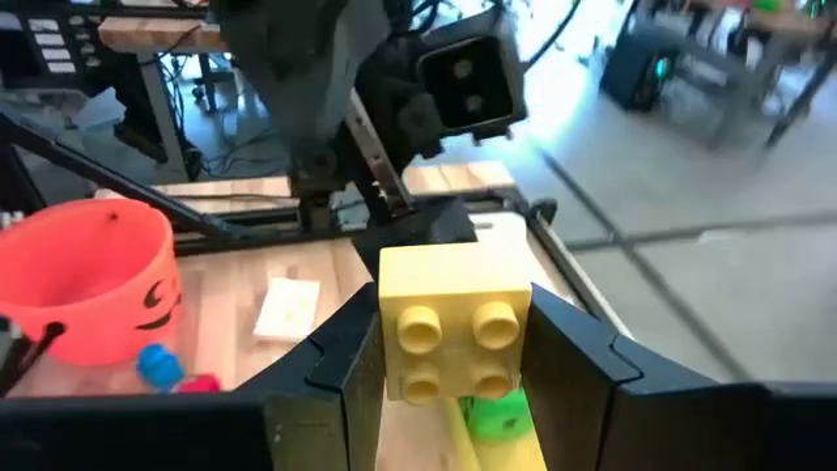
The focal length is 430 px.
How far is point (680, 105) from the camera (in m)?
3.435
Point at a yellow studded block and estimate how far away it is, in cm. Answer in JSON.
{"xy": [455, 321], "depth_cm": 8.6}
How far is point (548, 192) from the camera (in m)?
2.419
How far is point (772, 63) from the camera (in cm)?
271.6
